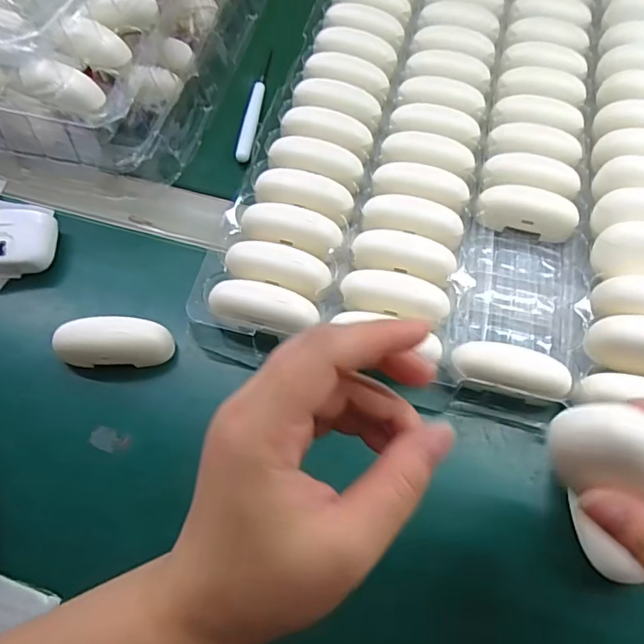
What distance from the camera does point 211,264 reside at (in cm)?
33.2

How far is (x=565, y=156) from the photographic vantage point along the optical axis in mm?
382

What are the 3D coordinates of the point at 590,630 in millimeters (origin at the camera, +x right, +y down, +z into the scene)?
(135, 155, 270)

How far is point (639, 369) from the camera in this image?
12.02 inches

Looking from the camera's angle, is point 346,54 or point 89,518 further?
point 346,54

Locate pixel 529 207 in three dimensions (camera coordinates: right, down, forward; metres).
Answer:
(0.139, -0.077, 0.360)

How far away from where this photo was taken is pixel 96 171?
0.37 m

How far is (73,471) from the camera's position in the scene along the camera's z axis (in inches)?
11.88

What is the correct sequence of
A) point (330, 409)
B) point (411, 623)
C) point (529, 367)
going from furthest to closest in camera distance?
point (529, 367) > point (411, 623) > point (330, 409)

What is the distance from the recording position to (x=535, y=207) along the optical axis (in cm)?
36.0

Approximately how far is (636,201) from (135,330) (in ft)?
1.07

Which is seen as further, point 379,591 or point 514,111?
point 514,111

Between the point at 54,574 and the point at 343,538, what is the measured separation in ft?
0.66

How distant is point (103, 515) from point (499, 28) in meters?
0.47

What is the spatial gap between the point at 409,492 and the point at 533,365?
0.16m

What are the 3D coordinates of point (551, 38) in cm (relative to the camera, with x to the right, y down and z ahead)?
(18.8, -23.3, 43.9)

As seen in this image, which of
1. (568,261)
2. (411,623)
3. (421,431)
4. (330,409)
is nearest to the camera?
(421,431)

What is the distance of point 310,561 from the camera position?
170 millimetres

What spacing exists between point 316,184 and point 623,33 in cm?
28.3

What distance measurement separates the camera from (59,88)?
31.5 centimetres

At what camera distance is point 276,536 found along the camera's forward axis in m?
0.17

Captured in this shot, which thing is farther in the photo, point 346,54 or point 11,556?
point 346,54

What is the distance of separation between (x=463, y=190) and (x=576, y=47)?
0.19 m
